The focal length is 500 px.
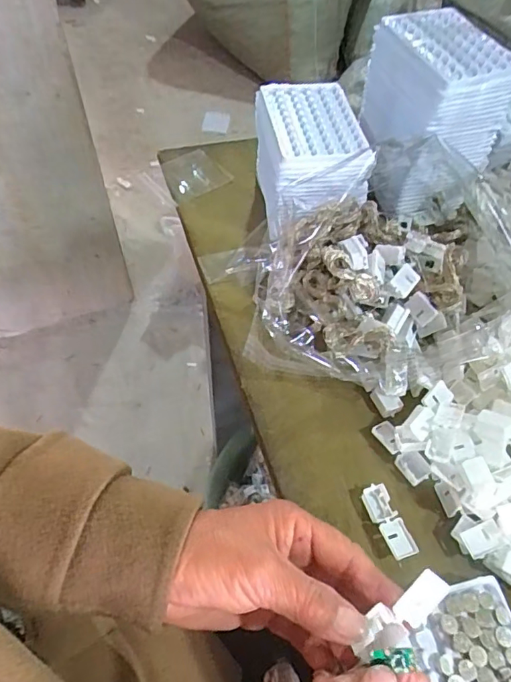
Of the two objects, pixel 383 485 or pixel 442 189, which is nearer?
pixel 383 485

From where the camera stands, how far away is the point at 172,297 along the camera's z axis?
1.299 m

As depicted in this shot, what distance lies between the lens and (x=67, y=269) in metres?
1.168

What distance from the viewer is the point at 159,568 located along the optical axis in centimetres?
24.0

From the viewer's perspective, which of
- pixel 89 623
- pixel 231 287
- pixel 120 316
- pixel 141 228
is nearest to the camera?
pixel 89 623

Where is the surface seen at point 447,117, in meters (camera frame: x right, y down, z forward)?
(0.174, -0.201, 0.454)

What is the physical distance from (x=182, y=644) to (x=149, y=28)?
2307 mm

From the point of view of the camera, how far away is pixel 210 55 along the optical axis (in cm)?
200.4

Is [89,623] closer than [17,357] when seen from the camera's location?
Yes

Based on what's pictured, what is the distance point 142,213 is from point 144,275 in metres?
0.187

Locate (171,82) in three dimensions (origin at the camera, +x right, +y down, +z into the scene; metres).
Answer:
(-0.306, -0.944, 1.897)

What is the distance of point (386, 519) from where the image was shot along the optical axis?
36.1 centimetres

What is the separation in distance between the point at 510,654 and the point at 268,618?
0.508 ft

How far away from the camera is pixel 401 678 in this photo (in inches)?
8.59

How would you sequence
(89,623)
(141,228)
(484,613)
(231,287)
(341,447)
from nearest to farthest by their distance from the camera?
(484,613) < (89,623) < (341,447) < (231,287) < (141,228)

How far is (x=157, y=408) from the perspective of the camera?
1.234m

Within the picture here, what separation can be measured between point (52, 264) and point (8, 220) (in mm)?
139

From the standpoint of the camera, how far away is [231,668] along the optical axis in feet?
1.387

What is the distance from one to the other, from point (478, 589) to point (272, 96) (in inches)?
18.45

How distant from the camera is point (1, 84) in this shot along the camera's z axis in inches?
33.34

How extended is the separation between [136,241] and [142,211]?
0.097m

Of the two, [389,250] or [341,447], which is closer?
[341,447]

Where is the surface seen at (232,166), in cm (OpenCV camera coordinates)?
(-2.6, -20.0, 58.9)
